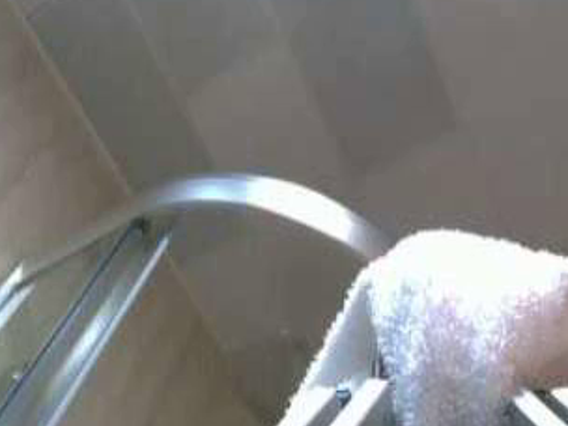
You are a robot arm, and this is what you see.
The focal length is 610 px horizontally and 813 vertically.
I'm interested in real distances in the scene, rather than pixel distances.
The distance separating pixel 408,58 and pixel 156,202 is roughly 1.8 ft.
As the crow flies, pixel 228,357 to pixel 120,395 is 1.2 ft.
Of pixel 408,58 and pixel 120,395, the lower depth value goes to pixel 408,58.
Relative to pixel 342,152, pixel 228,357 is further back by 1.4 ft.
